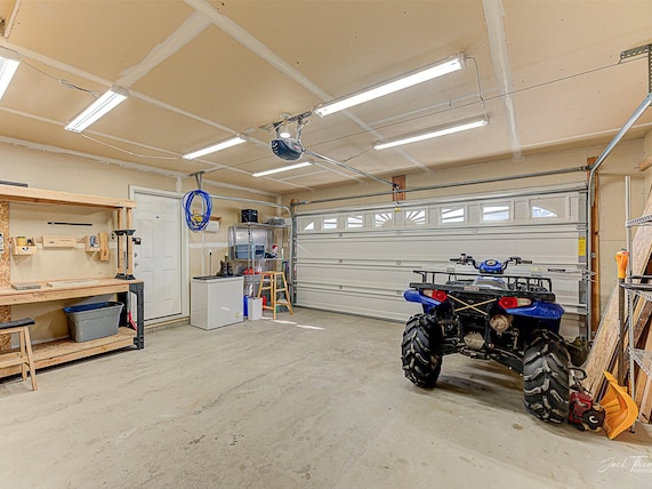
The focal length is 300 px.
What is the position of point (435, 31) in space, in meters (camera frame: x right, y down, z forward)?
(0.67, -1.33, 1.91)

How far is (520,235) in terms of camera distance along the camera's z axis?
4.68 m

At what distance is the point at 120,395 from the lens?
268cm

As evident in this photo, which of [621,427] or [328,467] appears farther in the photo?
[621,427]

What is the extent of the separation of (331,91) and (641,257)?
314 cm

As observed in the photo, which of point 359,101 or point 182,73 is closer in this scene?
point 182,73

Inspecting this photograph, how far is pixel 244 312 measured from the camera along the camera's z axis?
5831mm

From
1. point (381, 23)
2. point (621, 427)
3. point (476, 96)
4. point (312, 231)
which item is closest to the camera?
point (381, 23)

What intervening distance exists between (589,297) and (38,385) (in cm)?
655

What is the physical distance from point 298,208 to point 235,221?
1.59 m

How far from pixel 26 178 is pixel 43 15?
295 cm

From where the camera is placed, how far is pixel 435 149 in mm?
4235

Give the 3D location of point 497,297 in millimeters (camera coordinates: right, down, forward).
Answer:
(1354, 423, 2471)

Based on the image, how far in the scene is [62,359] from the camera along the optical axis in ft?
10.6

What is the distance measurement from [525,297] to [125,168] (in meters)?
5.38

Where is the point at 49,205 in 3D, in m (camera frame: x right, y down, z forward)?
(-3.64, -0.52, 3.78)

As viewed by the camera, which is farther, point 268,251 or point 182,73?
point 268,251

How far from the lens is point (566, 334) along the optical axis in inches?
173

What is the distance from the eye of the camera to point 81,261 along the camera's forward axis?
4.09m

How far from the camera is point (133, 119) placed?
3.01m

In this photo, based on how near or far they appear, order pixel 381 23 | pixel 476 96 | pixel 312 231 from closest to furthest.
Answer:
1. pixel 381 23
2. pixel 476 96
3. pixel 312 231

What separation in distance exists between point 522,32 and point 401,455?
2794 millimetres

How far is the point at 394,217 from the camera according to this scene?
586 cm
